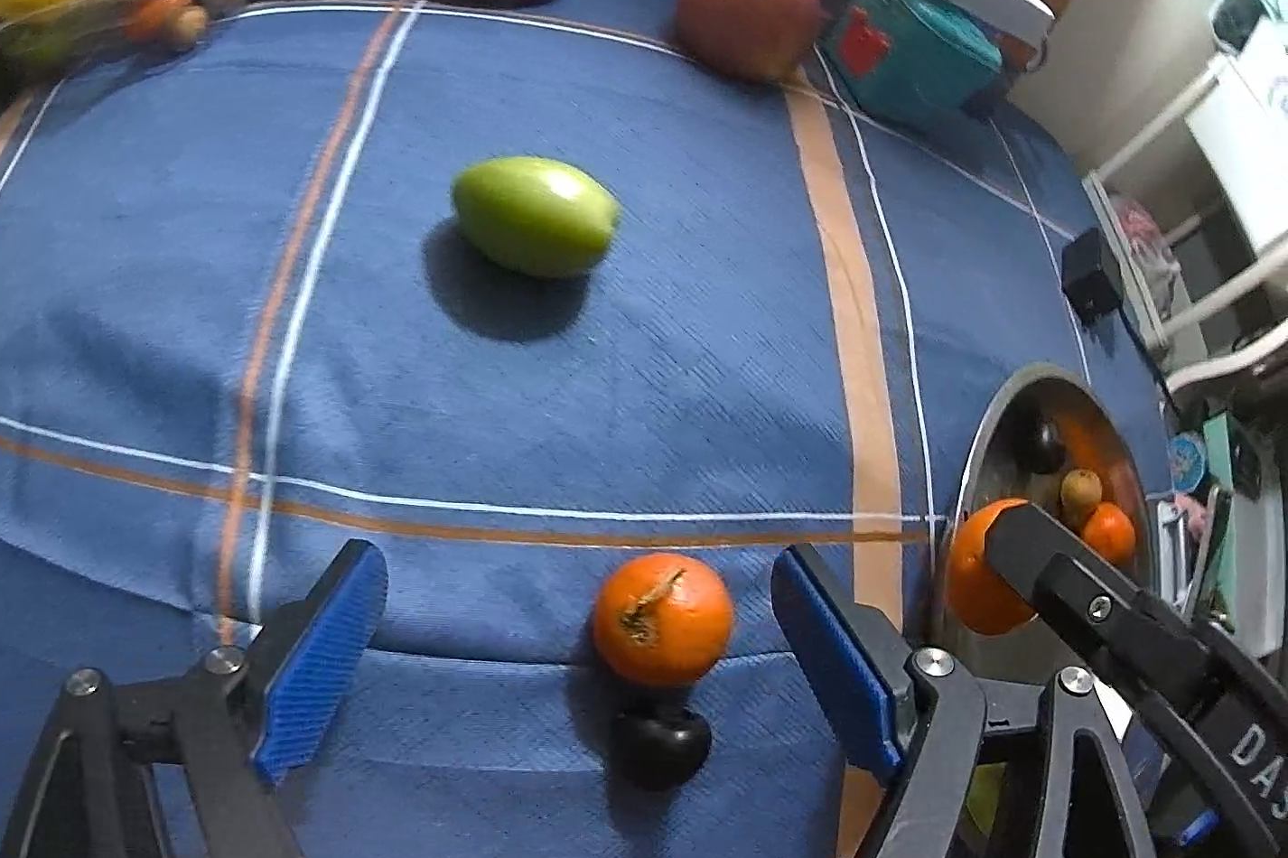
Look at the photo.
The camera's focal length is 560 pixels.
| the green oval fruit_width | 3.6 cm |
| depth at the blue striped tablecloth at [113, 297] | 14.1 cm |
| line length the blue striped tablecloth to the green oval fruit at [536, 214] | 15.1 cm |
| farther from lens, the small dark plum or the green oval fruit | the green oval fruit |
